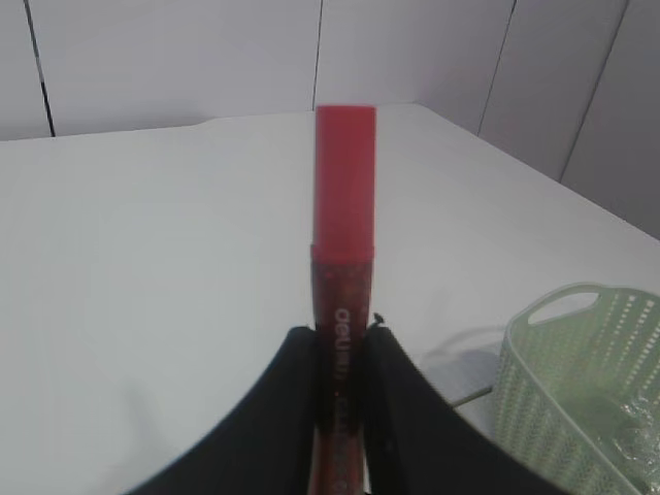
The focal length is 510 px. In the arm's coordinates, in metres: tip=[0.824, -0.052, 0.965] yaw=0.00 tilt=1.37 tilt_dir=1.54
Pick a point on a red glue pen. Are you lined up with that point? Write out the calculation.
Red glue pen: at (345, 206)
Where the gripper would land if it went straight down: (339, 363)
Gap right in the picture: about -0.004 m
Gap up in the picture: about 0.004 m
Picture right, in the arm's axes = (cos(yaw), sin(yaw)) = (cos(0.00), sin(0.00)) = (1.000, 0.000)
Picture up, in the arm's axes = (-sin(yaw), cos(yaw)) = (0.000, 1.000)
Move = gap right * picture right + gap up * picture up = -0.004 * (1.000, 0.000) + 0.004 * (0.000, 1.000) = (-0.004, 0.004) m
Target = tip + move = (0.824, -0.052) + (-0.004, 0.004) = (0.820, -0.048) m
Length of the move = sqrt((-0.004)^2 + 0.004^2) = 0.006 m
Lined up (within 0.02 m)? 0.006 < 0.02, so yes
